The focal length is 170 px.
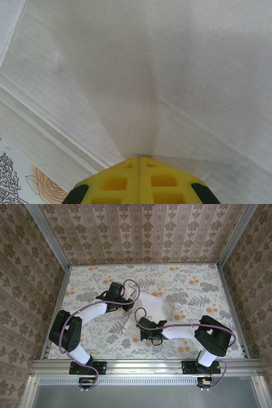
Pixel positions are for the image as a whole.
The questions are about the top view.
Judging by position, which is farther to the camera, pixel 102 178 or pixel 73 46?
pixel 73 46

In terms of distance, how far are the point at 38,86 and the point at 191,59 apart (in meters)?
0.09

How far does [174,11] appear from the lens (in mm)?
82

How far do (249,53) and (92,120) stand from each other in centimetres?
8.8

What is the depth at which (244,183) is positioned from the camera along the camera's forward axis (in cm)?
8.2

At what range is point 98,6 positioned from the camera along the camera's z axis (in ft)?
0.30

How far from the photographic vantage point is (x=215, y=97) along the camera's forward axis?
0.267ft

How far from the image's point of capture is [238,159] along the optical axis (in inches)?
3.22

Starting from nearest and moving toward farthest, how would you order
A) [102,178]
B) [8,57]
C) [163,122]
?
[102,178] → [163,122] → [8,57]

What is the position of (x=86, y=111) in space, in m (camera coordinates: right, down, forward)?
(-0.030, 0.006, 0.099)

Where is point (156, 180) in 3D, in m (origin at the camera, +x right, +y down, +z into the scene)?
(0.009, 0.034, 0.072)

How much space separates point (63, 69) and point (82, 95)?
0.02m

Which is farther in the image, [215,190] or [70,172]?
[70,172]

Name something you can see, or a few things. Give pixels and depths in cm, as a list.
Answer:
- pale card (149, 76): 8.8 cm

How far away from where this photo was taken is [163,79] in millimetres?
87

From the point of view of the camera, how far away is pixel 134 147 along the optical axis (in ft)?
0.31

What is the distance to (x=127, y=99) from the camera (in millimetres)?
92

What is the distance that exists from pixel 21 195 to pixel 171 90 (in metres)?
0.13
